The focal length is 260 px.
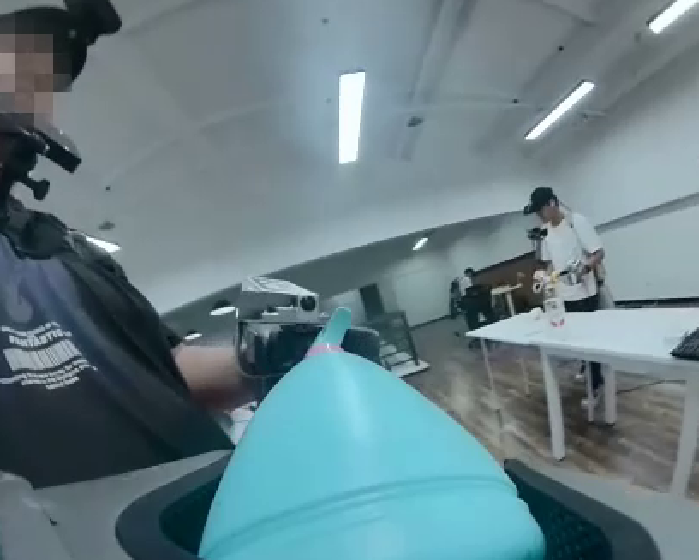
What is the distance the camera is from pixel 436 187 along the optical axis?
4.577 meters

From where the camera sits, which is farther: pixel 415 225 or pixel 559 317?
pixel 415 225

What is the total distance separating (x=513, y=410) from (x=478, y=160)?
4.670m

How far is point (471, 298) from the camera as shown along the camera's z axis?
4587 mm

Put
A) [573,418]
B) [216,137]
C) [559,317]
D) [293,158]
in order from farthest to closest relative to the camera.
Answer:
1. [293,158]
2. [216,137]
3. [573,418]
4. [559,317]

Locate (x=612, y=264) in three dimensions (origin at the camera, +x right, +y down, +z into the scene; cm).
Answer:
(505.6, -55.2, 366.8)

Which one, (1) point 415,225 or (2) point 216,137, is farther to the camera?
(1) point 415,225

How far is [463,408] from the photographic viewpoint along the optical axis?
2377 mm

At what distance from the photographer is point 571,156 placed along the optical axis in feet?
13.218

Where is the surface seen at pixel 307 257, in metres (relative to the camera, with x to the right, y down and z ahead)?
(-0.661, -0.356, 4.136)

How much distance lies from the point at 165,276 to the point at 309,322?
4.505 metres

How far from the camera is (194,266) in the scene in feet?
12.651

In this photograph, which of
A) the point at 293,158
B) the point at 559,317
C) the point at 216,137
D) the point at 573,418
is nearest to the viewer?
the point at 559,317

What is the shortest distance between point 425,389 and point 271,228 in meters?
3.382

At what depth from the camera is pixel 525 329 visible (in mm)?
1575

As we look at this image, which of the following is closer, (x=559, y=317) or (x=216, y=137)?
(x=559, y=317)

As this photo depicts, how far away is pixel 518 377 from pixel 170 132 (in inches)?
216.30

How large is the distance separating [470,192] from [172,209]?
5192 millimetres

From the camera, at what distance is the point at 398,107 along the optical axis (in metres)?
3.551

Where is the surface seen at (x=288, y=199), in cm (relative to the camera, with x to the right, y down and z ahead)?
(-98.1, -130.9, 419.9)

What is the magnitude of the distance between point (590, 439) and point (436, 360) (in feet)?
11.504

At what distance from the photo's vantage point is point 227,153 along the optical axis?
377.9 cm

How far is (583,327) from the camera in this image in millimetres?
1119
